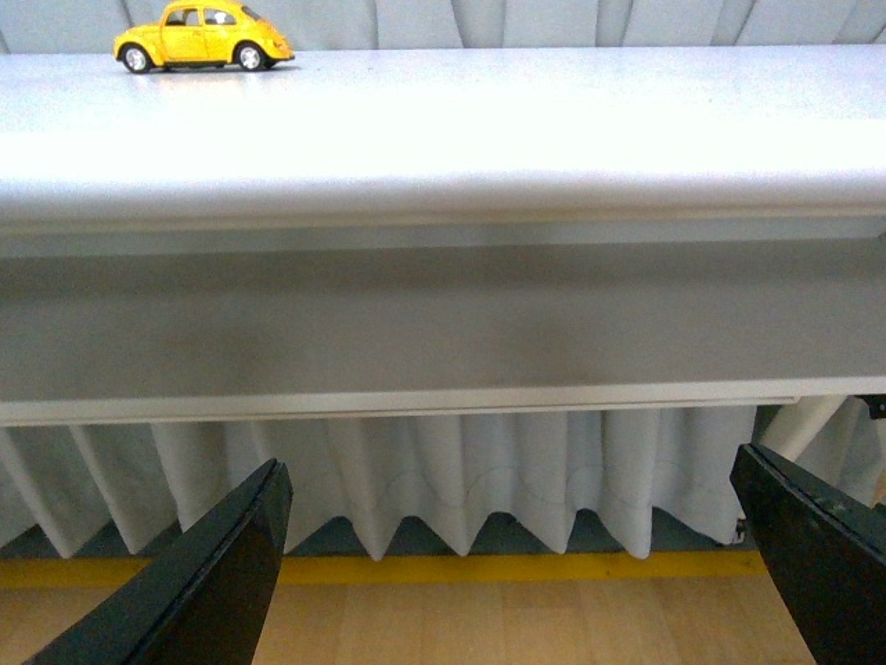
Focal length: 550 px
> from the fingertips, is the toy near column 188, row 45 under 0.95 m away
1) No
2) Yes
2) Yes
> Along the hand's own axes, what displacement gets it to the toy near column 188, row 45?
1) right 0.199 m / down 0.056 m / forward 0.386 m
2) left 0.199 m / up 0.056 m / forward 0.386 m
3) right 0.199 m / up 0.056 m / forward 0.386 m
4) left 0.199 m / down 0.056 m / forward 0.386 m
2) left 0.199 m / up 0.056 m / forward 0.386 m
